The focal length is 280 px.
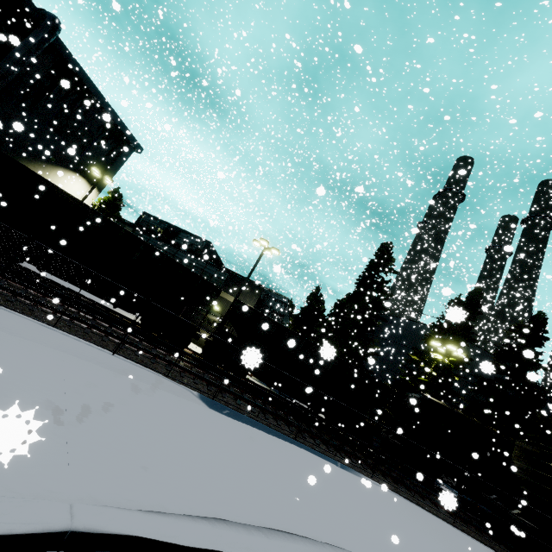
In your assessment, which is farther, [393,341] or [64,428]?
[393,341]

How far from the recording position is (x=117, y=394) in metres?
6.29

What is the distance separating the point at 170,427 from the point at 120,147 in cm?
3377

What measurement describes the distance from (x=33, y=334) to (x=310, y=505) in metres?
8.28

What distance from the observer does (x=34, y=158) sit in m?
24.2

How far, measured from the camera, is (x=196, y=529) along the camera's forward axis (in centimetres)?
358

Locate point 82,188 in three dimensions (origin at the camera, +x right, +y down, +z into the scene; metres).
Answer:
(-20.28, -9.17, 28.91)

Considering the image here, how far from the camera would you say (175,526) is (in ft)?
11.3

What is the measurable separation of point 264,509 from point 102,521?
304 centimetres

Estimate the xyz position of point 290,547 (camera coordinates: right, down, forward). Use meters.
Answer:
(0.22, 4.16, 4.23)

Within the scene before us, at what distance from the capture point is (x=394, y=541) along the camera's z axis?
579cm

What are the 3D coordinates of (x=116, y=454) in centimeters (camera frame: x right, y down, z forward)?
(-244, 274, 423)

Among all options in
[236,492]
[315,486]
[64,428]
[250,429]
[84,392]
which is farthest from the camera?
[250,429]

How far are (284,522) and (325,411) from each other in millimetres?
13361

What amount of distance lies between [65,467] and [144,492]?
1.05 m

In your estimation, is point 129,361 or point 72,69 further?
point 72,69

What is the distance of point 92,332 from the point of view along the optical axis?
408 inches

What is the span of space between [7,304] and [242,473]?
8.69m

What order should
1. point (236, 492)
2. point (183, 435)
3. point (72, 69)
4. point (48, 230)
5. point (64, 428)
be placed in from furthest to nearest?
1. point (72, 69)
2. point (48, 230)
3. point (183, 435)
4. point (236, 492)
5. point (64, 428)

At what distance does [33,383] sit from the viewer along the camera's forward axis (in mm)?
4871

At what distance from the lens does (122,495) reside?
11.5 ft

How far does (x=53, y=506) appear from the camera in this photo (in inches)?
113

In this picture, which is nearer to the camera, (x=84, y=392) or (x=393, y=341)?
(x=84, y=392)
